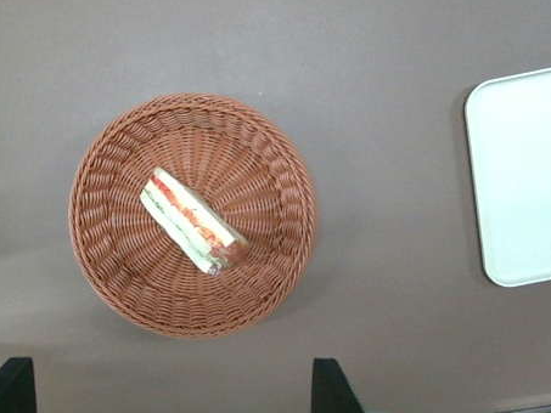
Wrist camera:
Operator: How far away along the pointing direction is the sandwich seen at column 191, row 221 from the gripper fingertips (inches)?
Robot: approx. 14.0 inches
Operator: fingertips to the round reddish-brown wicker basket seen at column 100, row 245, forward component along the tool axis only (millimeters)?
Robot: approx. 428 millimeters
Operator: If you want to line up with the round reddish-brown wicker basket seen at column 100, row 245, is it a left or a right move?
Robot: left
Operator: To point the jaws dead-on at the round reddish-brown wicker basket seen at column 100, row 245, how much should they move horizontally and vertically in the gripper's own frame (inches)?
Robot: left by 5.0 inches; down by 2.3 inches
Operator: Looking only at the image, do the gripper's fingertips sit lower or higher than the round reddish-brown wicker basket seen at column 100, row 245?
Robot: lower
